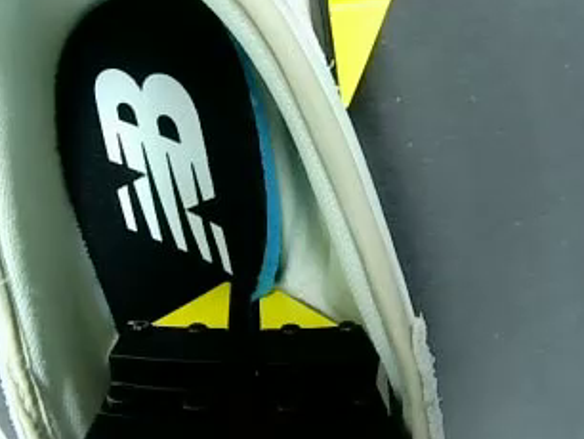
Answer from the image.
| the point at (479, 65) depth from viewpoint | 13 cm |
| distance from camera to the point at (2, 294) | 7 cm |
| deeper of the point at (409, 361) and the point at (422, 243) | the point at (422, 243) |
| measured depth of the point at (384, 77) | 13 cm |
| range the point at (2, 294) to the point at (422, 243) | 13 cm |
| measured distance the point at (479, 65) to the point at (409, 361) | 11 cm |
